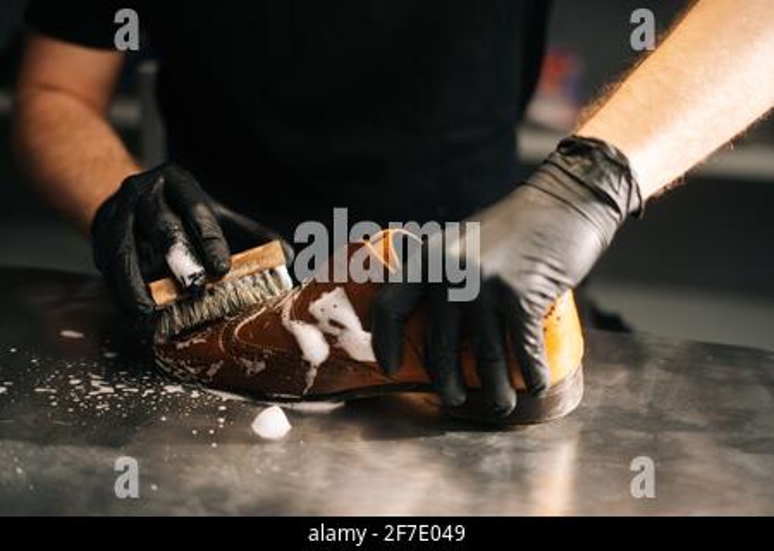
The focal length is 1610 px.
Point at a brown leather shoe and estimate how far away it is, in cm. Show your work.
Location: (344, 357)
Edges: (159, 343), (582, 371)
Apparent size = √((582 - 159)² + (371 - 343)²) = 424 px
True size ≈ 29.0 cm
Distance = focal length × true size / apparent size = 1610 × 29.0 / 424 = 110.1 cm
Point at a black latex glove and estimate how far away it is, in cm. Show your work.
Location: (516, 274)
Edges: (430, 377), (620, 154)
Apparent size = √((620 - 430)² + (377 - 154)²) = 293 px
True size ≈ 18.8 cm
Distance = focal length × true size / apparent size = 1610 × 18.8 / 293 = 103.3 cm
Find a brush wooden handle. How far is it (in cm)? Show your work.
Location: (236, 271)
Edges: (152, 297), (282, 252)
Apparent size = √((282 - 152)² + (297 - 252)²) = 138 px
True size ≈ 9.8 cm
Distance = focal length × true size / apparent size = 1610 × 9.8 / 138 = 114.3 cm
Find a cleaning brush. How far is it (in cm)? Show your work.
Location: (222, 291)
Edges: (157, 319), (284, 264)
Apparent size = √((284 - 157)² + (319 - 264)²) = 138 px
True size ≈ 9.8 cm
Distance = focal length × true size / apparent size = 1610 × 9.8 / 138 = 114.3 cm
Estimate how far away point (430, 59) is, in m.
1.384
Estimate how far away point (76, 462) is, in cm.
100.0
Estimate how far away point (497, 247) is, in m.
1.024
